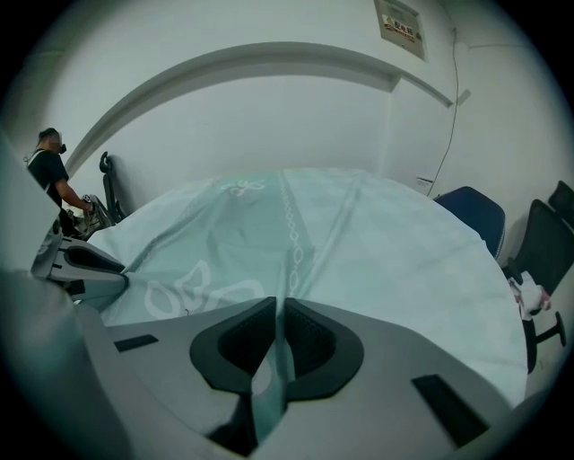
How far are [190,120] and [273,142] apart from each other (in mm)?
597

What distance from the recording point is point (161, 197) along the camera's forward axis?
15.51 inches

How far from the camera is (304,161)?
2.929ft

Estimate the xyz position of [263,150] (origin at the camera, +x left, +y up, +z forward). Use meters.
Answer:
(0.153, 0.539, 0.832)

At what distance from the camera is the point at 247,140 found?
785 millimetres

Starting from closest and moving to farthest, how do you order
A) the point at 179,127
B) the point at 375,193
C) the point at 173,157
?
the point at 375,193
the point at 179,127
the point at 173,157

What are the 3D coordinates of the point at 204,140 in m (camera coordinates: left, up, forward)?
(0.559, 0.614, 0.745)

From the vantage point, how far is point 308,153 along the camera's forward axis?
0.860 m

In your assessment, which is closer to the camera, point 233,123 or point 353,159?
point 233,123

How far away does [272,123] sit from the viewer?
734 mm

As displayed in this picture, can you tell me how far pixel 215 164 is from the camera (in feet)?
2.799

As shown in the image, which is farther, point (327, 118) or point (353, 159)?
point (353, 159)

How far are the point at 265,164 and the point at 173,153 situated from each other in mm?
709

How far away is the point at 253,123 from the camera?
72.4 centimetres

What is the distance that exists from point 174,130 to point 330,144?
111.2 centimetres

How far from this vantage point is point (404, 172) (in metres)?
0.874

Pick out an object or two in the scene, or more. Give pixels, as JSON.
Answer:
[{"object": "tablecloth", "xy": [282, 350]}, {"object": "person", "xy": [53, 175]}]

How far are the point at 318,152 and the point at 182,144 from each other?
0.978m
